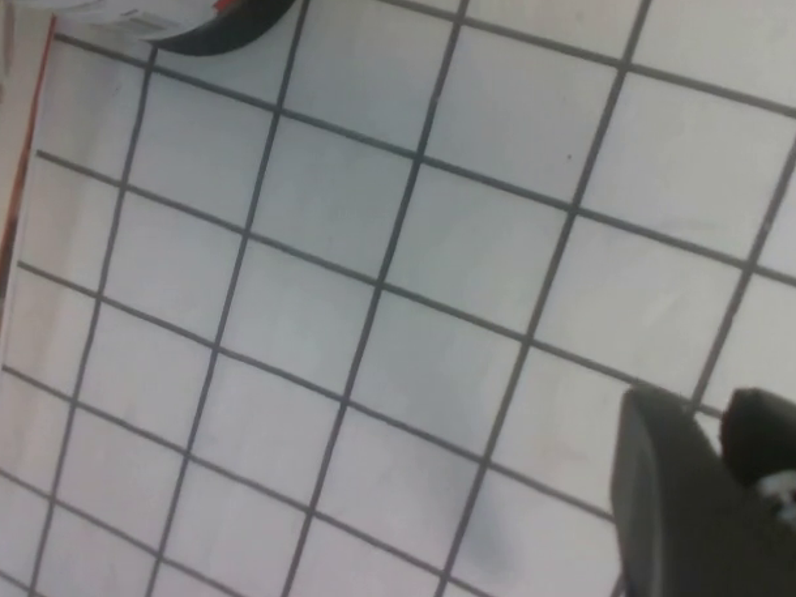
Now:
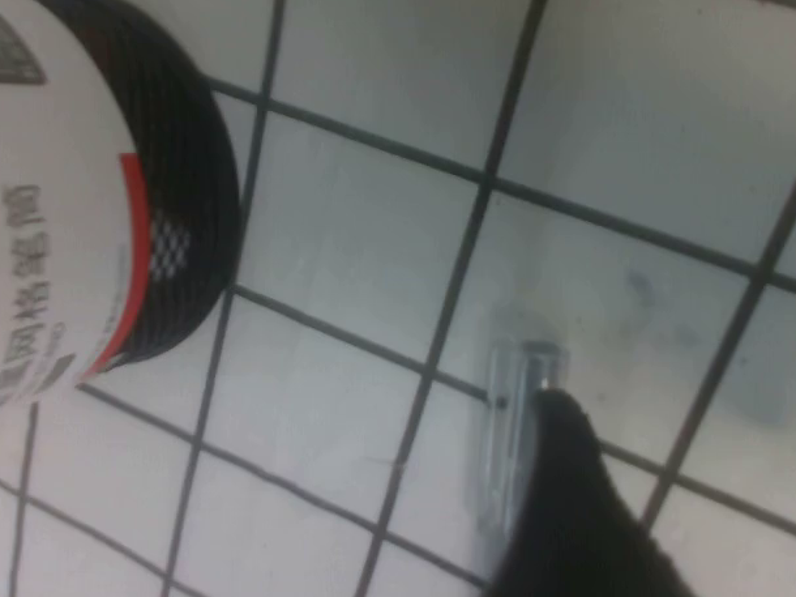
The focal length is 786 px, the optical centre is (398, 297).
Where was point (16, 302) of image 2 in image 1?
out of view
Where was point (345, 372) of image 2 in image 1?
[395, 36]
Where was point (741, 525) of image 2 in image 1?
[671, 98]
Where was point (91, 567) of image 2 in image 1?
[177, 241]
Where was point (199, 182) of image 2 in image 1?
out of view
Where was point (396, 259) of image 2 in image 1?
out of view
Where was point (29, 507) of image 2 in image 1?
[125, 199]
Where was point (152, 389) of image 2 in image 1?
[241, 76]
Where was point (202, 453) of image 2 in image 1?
[279, 123]
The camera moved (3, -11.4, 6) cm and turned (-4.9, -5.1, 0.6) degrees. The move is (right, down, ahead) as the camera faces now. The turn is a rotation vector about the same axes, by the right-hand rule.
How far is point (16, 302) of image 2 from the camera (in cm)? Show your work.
Match in image 1: out of view, so can't triangulate
Depth ≈ 11.7 cm
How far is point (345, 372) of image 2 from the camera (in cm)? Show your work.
Match in image 1: (395, 36)
Lens distortion: small
Corrected for the turn = (395, 36) rotated by (4.9, 5.1, -0.6) degrees = (463, -42)
Shift in y = -42 − 372 = -414 px
Pixels from centre = -42 − 297 = -339 px
Depth = (focal length × move down − pixels from centre × move ahead) / shift = (786 × (-11.4) − (-339) × 6) / (-414) = (-8960.4 − (-2034)) / (-414) = -6926.4 / (-414) = 16.7 cm
